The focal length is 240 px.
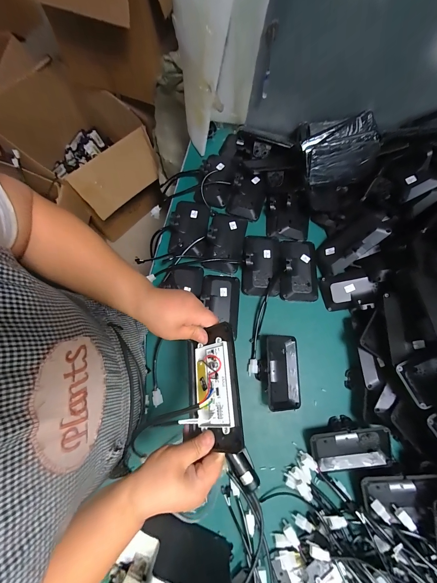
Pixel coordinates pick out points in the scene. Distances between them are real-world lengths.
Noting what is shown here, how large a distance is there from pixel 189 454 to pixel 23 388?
0.20m

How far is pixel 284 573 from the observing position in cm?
45.5

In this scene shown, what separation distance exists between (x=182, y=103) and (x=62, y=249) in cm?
82.3

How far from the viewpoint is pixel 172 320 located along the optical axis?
340 millimetres

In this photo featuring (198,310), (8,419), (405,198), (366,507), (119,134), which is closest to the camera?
(8,419)

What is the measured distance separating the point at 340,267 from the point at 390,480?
44.0 cm

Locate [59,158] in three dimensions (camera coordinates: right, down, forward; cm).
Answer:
(-108.4, -90.6, 163.0)

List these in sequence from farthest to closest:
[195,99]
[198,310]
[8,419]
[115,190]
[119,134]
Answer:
1. [119,134]
2. [115,190]
3. [195,99]
4. [198,310]
5. [8,419]

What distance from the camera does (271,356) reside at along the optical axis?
54.6 cm

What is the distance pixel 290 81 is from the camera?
58.3 cm

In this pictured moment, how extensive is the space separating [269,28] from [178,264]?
0.51 meters

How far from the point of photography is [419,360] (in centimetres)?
46.8

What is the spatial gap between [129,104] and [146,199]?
0.47 meters

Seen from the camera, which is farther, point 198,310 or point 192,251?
point 192,251

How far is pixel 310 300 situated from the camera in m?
0.59

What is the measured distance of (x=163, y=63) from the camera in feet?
2.66

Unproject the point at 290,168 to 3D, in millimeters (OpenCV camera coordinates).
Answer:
(192, -327, 639)

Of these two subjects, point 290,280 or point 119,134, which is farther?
point 119,134

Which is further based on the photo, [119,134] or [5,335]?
[119,134]

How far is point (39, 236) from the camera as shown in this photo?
32.2cm

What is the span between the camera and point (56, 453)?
21.6 cm

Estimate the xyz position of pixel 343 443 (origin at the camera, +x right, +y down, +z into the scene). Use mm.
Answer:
(269, 326, 513)

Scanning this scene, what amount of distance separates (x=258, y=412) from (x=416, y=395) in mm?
307
